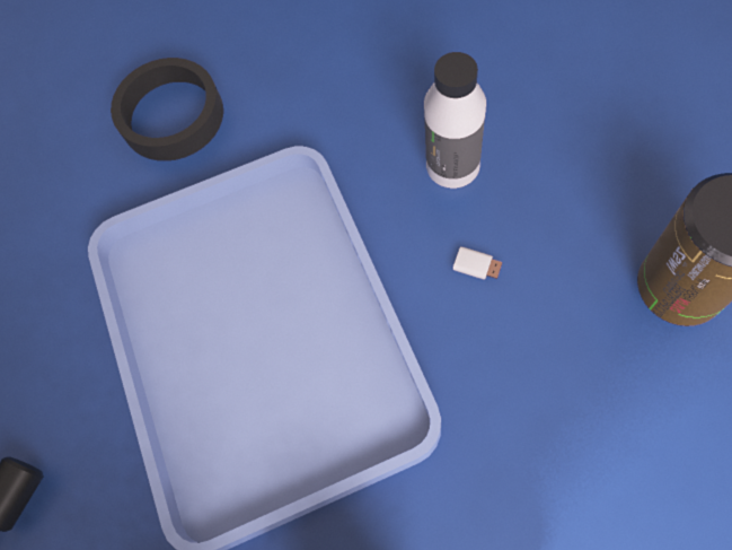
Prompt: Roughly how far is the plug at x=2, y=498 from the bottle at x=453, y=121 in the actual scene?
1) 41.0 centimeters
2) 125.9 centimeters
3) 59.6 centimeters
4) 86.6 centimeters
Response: 1) 41.0 centimeters

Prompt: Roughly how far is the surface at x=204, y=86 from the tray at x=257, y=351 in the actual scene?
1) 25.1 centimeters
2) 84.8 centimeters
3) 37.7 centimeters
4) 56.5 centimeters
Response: 1) 25.1 centimeters

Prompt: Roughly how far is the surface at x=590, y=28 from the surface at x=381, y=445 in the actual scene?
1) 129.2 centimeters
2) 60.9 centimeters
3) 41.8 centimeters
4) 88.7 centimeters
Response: 3) 41.8 centimeters

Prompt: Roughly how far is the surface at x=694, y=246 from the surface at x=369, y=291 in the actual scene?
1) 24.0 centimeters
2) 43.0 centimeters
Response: 1) 24.0 centimeters

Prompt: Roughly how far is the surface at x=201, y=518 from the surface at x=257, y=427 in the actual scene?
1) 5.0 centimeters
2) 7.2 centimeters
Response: 2) 7.2 centimeters

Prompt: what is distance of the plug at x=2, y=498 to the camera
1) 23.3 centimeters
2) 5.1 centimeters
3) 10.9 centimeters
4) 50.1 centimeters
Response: 4) 50.1 centimeters

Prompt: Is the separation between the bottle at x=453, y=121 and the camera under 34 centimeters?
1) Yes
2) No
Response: 2) No

